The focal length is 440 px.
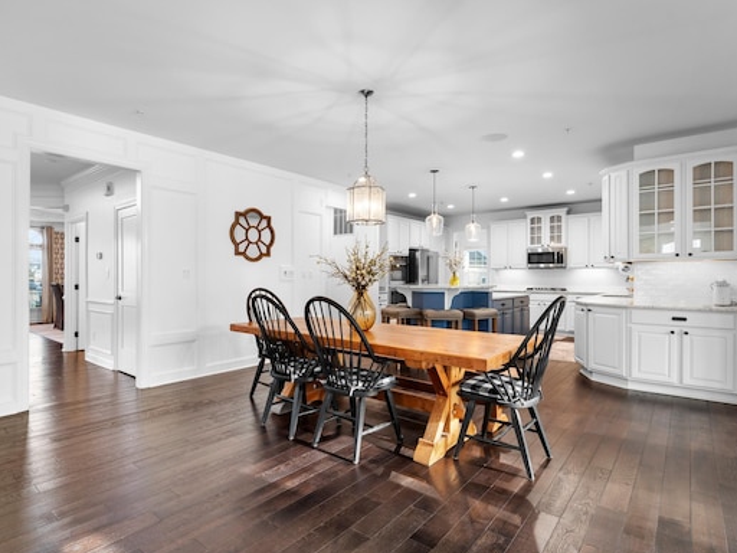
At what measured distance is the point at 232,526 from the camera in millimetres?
1977

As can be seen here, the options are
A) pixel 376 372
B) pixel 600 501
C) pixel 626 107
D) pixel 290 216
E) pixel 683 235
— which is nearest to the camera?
pixel 600 501

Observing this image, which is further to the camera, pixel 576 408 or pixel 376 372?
pixel 576 408

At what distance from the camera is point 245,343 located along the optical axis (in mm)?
5337

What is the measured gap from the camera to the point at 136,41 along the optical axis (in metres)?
2.62

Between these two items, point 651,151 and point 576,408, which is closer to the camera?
point 576,408

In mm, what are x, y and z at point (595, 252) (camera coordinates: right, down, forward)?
(4086, -429, 8252)

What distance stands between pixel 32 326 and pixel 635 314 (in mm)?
10768

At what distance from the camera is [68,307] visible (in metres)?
6.30

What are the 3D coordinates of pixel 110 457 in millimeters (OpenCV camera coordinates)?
(-1623, 1132, 2659)

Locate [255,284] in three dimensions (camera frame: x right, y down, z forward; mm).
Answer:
(-1415, 99, 5399)

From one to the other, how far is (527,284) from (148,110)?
7618 millimetres

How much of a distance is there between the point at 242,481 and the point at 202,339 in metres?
2.75

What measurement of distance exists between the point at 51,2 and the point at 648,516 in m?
3.95

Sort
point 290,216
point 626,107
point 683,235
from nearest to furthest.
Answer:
point 626,107 → point 683,235 → point 290,216

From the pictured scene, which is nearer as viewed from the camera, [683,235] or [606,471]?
[606,471]

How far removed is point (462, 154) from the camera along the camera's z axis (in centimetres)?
519

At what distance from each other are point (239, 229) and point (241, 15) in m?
3.10

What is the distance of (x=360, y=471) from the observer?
2563 mm

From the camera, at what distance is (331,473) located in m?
2.53

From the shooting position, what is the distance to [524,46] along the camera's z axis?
2773 mm

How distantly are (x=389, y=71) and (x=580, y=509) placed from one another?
2843mm

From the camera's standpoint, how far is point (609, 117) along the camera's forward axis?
4.03 meters
